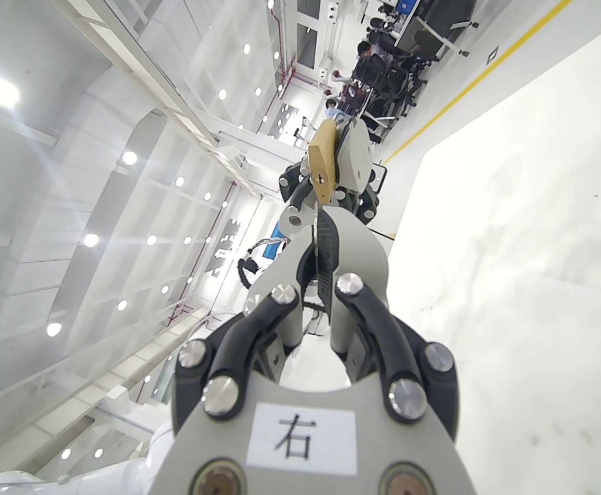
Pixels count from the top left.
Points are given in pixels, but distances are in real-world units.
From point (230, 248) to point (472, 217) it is 21 ft.
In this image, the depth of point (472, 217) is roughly 1 ft.
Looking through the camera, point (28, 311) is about 10 ft away.
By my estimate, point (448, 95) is 7 ft from the camera.
